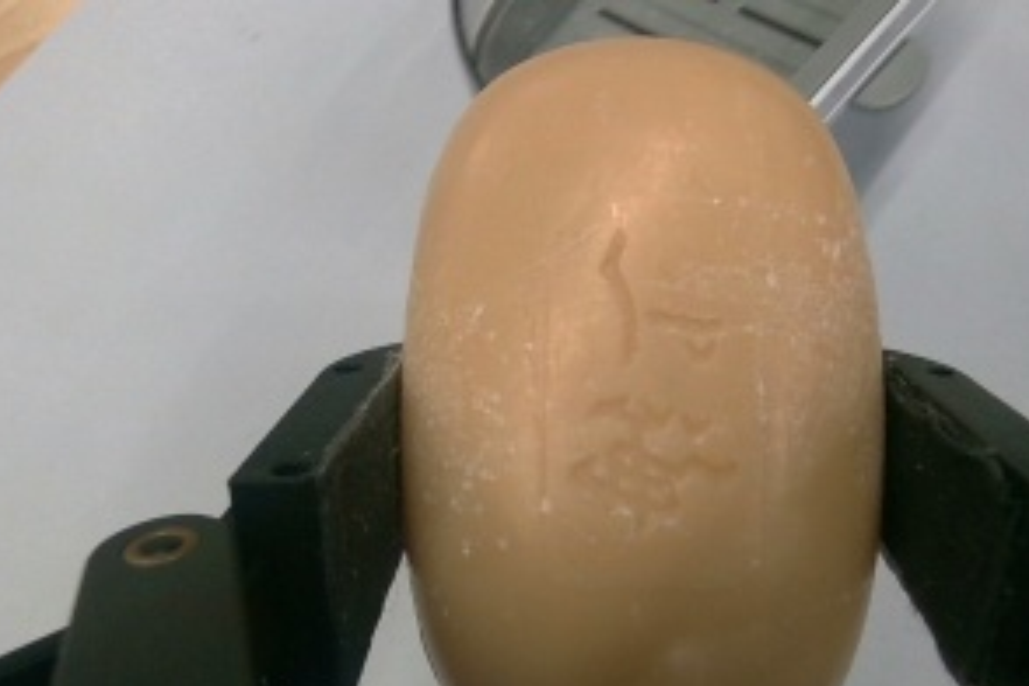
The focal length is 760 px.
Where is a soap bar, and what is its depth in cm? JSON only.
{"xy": [642, 344], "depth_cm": 8.2}
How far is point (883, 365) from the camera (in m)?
0.103
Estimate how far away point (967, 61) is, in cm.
20.9
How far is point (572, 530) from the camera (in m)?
0.081
